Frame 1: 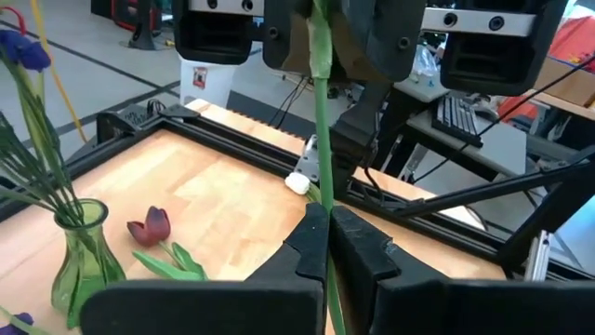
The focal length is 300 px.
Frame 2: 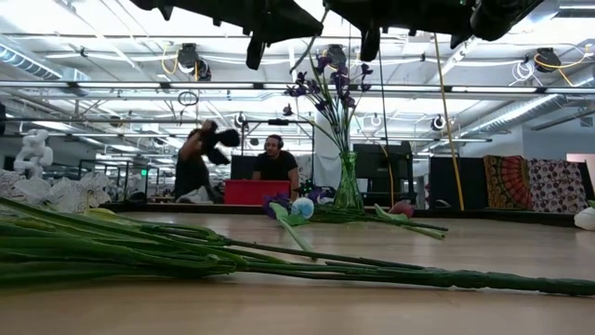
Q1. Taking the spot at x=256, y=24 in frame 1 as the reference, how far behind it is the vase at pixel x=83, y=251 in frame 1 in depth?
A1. 0.11 meters

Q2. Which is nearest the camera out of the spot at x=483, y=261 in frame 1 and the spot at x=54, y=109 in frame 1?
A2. the spot at x=483, y=261 in frame 1

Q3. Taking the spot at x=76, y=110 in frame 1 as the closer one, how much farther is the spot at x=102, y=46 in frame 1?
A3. 0.94 meters

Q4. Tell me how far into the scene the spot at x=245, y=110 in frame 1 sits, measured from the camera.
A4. 2.57 meters

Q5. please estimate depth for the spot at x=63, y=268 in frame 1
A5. 0.27 meters

